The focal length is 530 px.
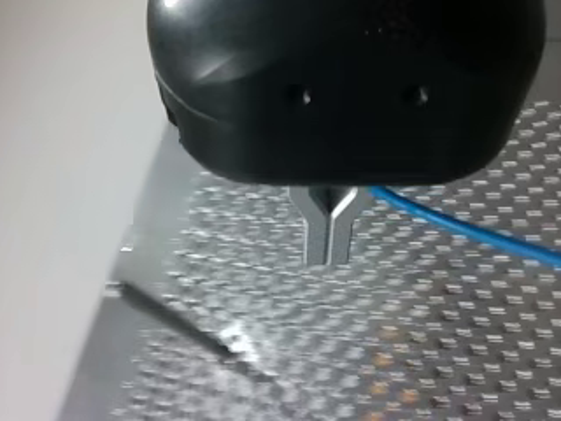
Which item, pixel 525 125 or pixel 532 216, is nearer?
pixel 532 216

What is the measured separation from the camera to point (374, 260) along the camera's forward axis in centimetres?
40.8

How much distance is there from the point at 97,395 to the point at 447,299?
0.900 ft

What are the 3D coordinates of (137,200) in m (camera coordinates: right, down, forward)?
(-0.128, -0.009, 0.479)

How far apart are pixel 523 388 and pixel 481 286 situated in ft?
0.239

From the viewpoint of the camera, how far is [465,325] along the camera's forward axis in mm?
373

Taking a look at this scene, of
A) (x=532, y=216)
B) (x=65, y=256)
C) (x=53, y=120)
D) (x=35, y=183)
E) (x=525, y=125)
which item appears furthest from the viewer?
(x=53, y=120)

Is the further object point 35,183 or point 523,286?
point 35,183

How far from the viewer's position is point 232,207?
17.89 inches

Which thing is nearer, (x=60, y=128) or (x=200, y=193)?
(x=200, y=193)

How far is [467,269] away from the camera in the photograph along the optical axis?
39.0cm

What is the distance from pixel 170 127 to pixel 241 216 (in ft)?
0.409

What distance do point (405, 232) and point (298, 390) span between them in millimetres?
144

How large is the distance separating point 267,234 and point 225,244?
36 mm

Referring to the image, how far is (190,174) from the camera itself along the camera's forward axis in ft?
1.571

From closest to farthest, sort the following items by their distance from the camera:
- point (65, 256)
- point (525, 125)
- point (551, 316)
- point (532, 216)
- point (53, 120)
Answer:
point (551, 316) < point (532, 216) < point (525, 125) < point (65, 256) < point (53, 120)

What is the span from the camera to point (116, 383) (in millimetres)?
409

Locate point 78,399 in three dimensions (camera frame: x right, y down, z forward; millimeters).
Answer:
(-156, 145, 410)

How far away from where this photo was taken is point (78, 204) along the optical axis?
0.495 metres

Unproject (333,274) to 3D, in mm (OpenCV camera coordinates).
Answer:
(41, 50, 410)

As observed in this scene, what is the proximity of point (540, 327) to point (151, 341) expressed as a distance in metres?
0.286

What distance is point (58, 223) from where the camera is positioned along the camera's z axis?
19.28 inches

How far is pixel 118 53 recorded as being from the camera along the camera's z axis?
23.22 inches
